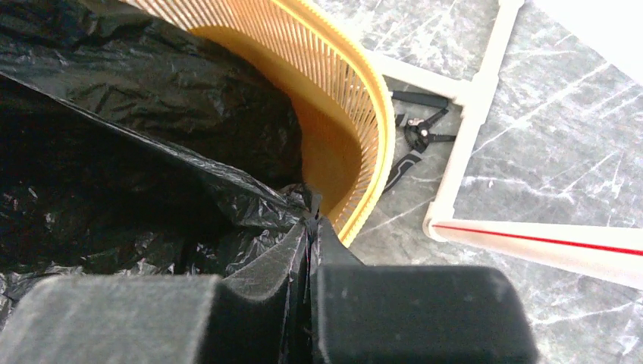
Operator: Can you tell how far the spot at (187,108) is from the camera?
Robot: about 26.7 centimeters
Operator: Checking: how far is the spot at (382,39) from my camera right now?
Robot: about 49.5 centimeters
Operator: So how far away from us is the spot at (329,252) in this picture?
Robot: about 9.6 centimeters
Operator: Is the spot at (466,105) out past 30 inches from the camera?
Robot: no
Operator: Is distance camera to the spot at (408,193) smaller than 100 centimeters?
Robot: yes
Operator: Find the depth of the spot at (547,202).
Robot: about 46.5 centimeters
